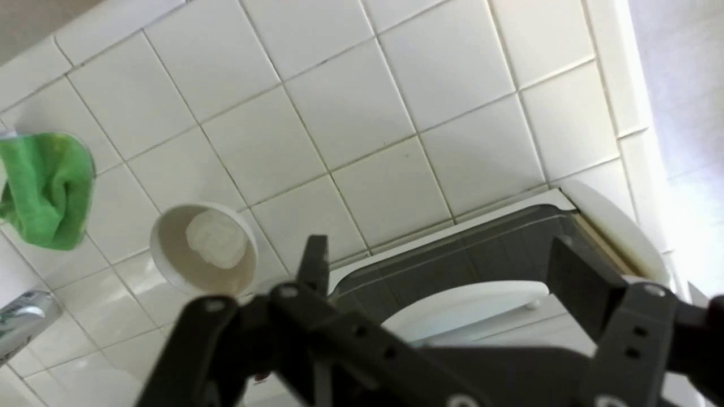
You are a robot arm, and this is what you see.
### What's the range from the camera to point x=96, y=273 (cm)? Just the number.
57.3

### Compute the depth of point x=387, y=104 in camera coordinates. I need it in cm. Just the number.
44.9

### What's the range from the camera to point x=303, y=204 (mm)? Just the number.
505

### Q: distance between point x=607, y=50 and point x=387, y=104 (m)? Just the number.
0.224

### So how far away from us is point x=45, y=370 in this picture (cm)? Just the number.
65.6

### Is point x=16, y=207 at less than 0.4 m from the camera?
No

